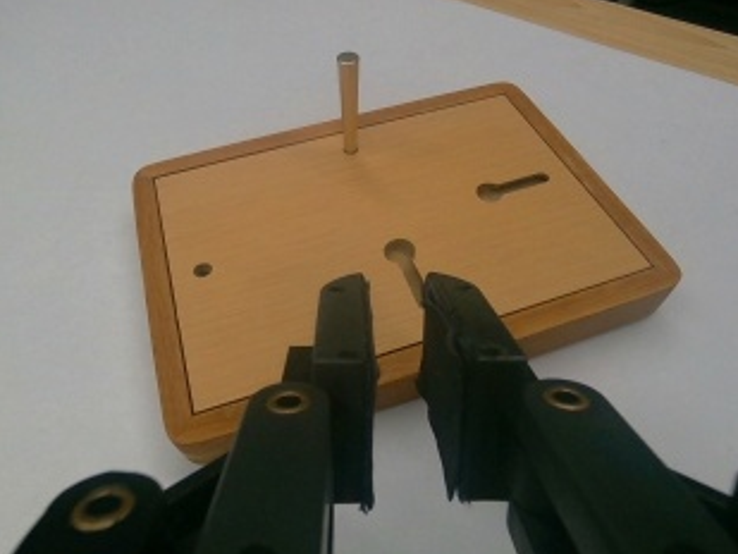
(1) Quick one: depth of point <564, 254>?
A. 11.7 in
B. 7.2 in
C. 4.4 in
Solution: B
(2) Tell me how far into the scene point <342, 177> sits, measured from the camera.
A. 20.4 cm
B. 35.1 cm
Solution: A
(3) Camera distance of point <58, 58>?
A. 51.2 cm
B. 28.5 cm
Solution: B
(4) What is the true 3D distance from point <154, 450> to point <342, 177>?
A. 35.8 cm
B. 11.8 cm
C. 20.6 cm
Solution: B
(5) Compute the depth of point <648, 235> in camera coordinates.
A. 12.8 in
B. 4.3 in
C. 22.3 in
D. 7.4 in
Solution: D
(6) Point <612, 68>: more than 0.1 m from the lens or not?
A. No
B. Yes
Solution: B
